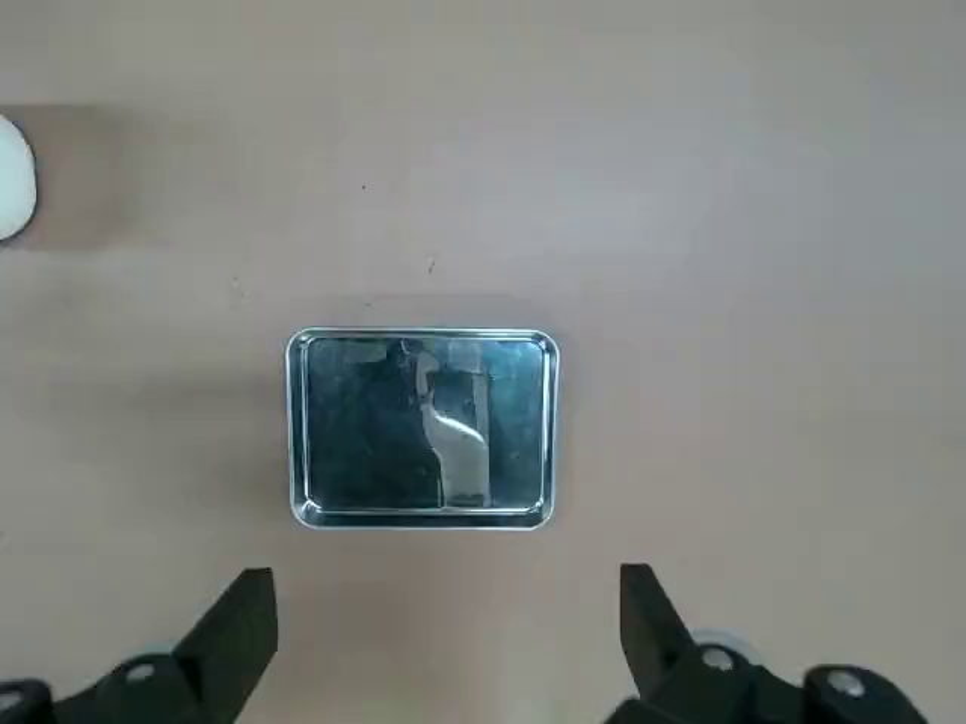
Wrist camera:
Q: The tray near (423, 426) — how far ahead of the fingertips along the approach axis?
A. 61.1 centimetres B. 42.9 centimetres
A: B. 42.9 centimetres
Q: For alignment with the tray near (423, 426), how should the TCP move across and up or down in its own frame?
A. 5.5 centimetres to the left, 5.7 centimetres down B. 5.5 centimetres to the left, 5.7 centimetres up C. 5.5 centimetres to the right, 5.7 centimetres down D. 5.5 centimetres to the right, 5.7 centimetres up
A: A. 5.5 centimetres to the left, 5.7 centimetres down
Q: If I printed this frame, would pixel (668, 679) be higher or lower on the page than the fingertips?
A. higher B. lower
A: B. lower
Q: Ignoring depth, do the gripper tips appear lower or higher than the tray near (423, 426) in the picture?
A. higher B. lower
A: B. lower
